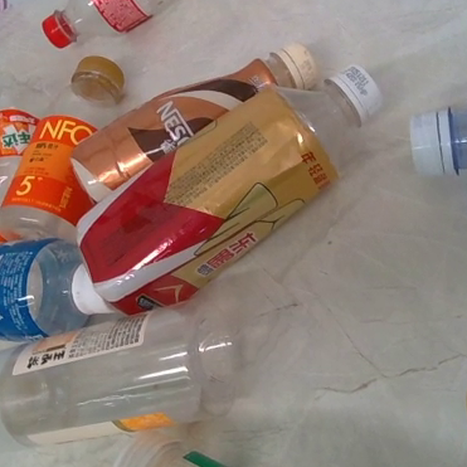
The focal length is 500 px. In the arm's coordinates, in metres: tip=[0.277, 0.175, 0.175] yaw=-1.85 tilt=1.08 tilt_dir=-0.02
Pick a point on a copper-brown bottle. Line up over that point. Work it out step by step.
Copper-brown bottle: pixel (194, 108)
Where the gripper would land: (384, 456)
Gap right in the image ≈ -0.068 m
Gap up in the image ≈ 0.187 m
Image right, in the arm's axes = (cos(yaw), sin(yaw)) = (cos(-1.85), sin(-1.85)) = (-0.276, -0.961)
Image up, in the arm's axes = (-sin(yaw), cos(yaw)) = (0.961, -0.276)
Move = gap right · image right + gap up · image up = -0.068 · (-0.276, -0.961) + 0.187 · (0.961, -0.276) = (0.198, 0.014) m
Goal = tip + move = (0.277, 0.175) + (0.198, 0.014) = (0.475, 0.189) m
Length of the move = √(0.198² + 0.014²) = 0.198 m
Lined up already (within 0.02 m)? 0.198 ≥ 0.02, so no
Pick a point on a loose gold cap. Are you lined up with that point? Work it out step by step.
Loose gold cap: pixel (96, 78)
Where the gripper would land: (384, 456)
Gap right in the image ≈ -0.166 m
Gap up in the image ≈ 0.272 m
Image right, in the arm's axes = (cos(yaw), sin(yaw)) = (cos(-1.85), sin(-1.85)) = (-0.276, -0.961)
Image up, in the arm's axes = (-sin(yaw), cos(yaw)) = (0.961, -0.276)
Move = gap right · image right + gap up · image up = -0.166 · (-0.276, -0.961) + 0.272 · (0.961, -0.276) = (0.307, 0.084) m
Goal = tip + move = (0.277, 0.175) + (0.307, 0.084) = (0.584, 0.259) m
Length of the move = √(0.307² + 0.084²) = 0.318 m
Lined up (within 0.02 m)? 0.318 ≥ 0.02, so no
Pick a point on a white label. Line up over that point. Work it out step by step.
White label: pixel (116, 337)
Where the gripper would land: (384, 456)
Gap right in the image ≈ -0.109 m
Gap up in the image ≈ 0.053 m
Image right, in the arm's axes = (cos(yaw), sin(yaw)) = (cos(-1.85), sin(-1.85)) = (-0.276, -0.961)
Image up, in the arm's axes = (-sin(yaw), cos(yaw)) = (0.961, -0.276)
Move = gap right · image right + gap up · image up = -0.109 · (-0.276, -0.961) + 0.053 · (0.961, -0.276) = (0.081, 0.090) m
Goal = tip + move = (0.277, 0.175) + (0.081, 0.090) = (0.358, 0.265) m
Length of the move = √(0.081² + 0.090²) = 0.121 m
Lined up already (within 0.02 m)? 0.121 ≥ 0.02, so no
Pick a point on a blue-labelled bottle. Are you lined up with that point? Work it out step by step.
Blue-labelled bottle: pixel (18, 286)
Where the gripper would land: (384, 456)
Gap right in the image ≈ -0.178 m
Gap up in the image ≈ 0.090 m
Image right, in the arm's axes = (cos(yaw), sin(yaw)) = (cos(-1.85), sin(-1.85)) = (-0.276, -0.961)
Image up, in the arm's axes = (-sin(yaw), cos(yaw)) = (0.961, -0.276)
Move = gap right · image right + gap up · image up = -0.178 · (-0.276, -0.961) + 0.090 · (0.961, -0.276) = (0.136, 0.146) m
Goal = tip + move = (0.277, 0.175) + (0.136, 0.146) = (0.413, 0.321) m
Length of the move = √(0.136² + 0.146²) = 0.200 m
Lined up (within 0.02 m)? 0.200 ≥ 0.02, so no
